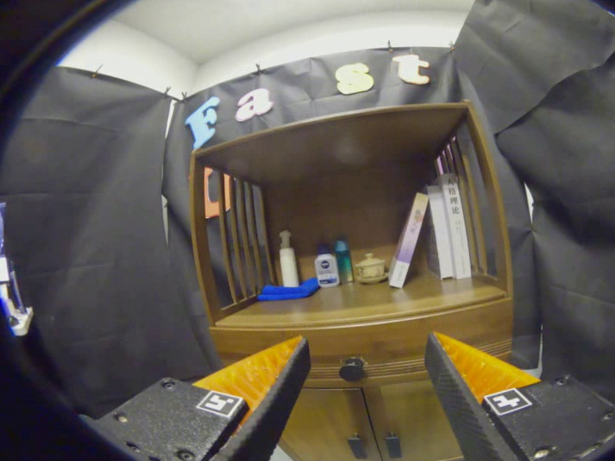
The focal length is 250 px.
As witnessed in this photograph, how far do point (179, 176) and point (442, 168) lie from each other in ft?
4.385

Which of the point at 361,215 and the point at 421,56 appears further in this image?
the point at 421,56

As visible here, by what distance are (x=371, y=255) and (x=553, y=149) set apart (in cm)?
77.8

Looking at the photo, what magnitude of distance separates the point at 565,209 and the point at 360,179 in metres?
0.745

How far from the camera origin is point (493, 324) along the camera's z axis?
29.4cm

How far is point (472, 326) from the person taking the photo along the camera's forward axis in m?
0.305

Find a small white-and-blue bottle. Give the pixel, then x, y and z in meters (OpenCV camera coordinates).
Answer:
(327, 270), at (0.054, 0.129, 0.700)

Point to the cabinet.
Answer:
(491, 211)

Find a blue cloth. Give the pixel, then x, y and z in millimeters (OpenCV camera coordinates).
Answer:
[289,291], at (-50, 171, 612)

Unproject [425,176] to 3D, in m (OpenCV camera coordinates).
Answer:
(0.344, -0.189, 0.679)

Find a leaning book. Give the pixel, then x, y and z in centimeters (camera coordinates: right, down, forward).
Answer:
(408, 240), at (22.0, 2.4, 52.3)

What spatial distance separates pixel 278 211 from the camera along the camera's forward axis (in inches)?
31.27

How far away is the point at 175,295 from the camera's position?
120.4 cm

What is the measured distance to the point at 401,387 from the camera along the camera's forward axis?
1.067 ft

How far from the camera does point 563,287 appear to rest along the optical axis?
1.671ft

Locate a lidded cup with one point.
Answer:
[370, 268]

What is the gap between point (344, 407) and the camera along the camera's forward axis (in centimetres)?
35.0

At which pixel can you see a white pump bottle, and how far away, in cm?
(287,259), 73.0 cm

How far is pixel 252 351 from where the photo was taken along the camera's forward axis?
1.344ft

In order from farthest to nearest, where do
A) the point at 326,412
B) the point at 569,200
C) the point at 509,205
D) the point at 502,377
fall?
the point at 509,205
the point at 569,200
the point at 326,412
the point at 502,377

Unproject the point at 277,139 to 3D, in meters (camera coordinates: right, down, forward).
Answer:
(-0.071, -0.213, 0.487)

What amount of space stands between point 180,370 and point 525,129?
2.100m

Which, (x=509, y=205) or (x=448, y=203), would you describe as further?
(x=509, y=205)
